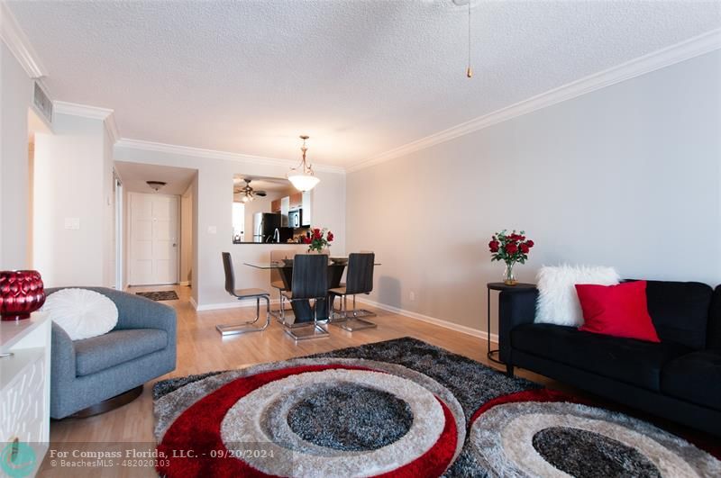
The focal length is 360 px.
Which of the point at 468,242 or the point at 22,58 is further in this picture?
the point at 468,242

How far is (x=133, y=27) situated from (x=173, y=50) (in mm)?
293

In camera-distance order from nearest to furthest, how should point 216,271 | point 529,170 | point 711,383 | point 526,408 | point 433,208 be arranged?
point 711,383
point 526,408
point 529,170
point 433,208
point 216,271

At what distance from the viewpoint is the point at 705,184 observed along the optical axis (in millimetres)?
2436

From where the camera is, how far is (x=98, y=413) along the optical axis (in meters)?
2.18

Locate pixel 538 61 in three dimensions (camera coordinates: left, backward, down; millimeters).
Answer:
(-1359, -2746, -1356)

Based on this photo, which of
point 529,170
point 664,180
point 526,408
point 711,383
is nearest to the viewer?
point 711,383

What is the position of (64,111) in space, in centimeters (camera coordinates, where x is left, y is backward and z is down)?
(296, -359, -128)

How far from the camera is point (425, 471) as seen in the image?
5.32 ft

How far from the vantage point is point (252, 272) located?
594 centimetres

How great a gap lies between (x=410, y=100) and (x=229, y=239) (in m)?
3.61

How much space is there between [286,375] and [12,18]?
292 centimetres

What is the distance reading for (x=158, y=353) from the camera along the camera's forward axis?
7.99 ft

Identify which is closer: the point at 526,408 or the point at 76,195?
the point at 526,408

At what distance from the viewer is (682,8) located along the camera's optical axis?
2131 millimetres

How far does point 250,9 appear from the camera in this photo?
2131 millimetres

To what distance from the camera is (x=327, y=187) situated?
257 inches

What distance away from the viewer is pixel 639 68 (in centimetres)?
274

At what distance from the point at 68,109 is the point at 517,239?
4.52 m

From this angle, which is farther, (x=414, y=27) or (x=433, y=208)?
(x=433, y=208)

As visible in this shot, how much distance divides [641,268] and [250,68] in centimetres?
339

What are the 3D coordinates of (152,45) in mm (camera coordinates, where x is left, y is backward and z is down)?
(1452, -2514, -1354)

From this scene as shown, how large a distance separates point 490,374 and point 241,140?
4115 millimetres
